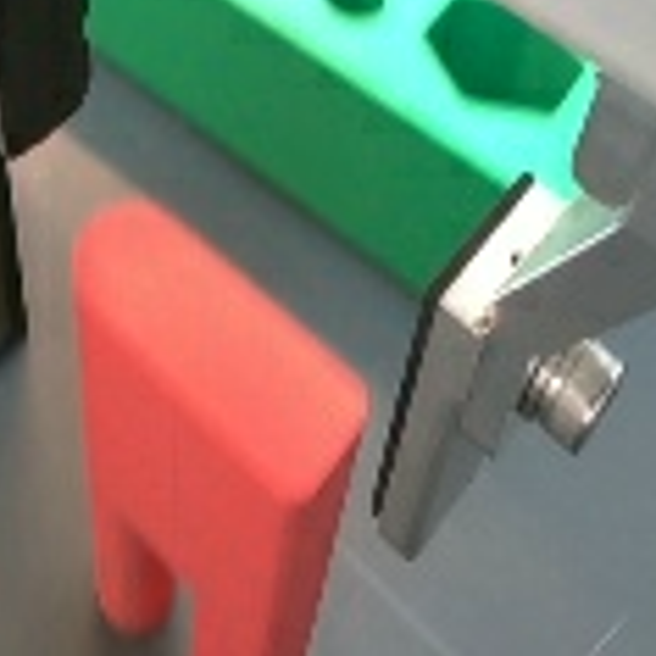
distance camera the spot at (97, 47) 0.360 metres
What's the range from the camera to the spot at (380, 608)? 0.255 metres
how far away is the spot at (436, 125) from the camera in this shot 0.287 metres
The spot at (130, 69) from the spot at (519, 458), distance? 0.190 metres
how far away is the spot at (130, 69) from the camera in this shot 0.354 metres
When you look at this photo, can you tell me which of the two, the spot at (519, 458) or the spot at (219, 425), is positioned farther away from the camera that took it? the spot at (519, 458)
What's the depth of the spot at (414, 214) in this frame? 0.304 metres
